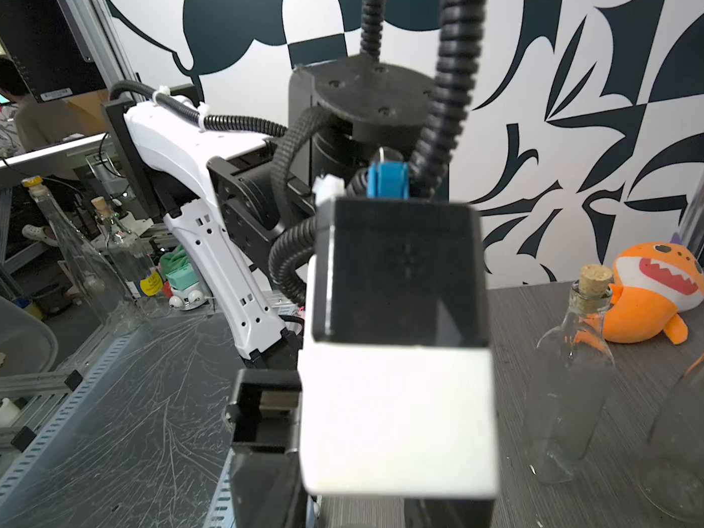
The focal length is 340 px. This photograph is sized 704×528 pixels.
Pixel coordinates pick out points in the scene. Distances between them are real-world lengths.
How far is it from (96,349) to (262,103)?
0.620 meters

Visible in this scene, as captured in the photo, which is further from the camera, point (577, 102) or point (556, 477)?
point (577, 102)

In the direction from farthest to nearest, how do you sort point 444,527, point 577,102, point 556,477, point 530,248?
point 530,248 > point 577,102 > point 556,477 > point 444,527

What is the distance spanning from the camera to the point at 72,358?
2.460ft

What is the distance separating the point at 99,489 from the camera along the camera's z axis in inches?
19.29

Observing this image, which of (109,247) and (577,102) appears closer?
(577,102)

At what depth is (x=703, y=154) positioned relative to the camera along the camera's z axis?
1.932 feet

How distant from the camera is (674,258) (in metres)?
0.516

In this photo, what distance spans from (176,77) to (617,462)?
855mm

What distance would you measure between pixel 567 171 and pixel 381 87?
63.4 cm

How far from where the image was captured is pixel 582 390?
1.022 feet

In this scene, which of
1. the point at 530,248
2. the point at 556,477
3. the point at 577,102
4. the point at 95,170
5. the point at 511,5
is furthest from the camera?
the point at 95,170

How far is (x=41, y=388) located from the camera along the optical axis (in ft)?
2.195

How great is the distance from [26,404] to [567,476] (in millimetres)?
924

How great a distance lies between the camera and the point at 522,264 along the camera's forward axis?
0.734 meters

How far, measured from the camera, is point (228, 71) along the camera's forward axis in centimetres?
59.4

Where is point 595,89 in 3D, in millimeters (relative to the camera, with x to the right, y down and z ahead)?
(404, -269, 556)

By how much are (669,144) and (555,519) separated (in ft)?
2.009

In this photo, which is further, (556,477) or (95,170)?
(95,170)

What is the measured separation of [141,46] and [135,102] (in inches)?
14.48

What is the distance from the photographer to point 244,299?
427 millimetres

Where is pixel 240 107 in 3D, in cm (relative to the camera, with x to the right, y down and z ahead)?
(-20.1, -26.3, 62.2)

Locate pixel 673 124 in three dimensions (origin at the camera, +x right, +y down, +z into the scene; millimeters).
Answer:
(552, -222, 570)
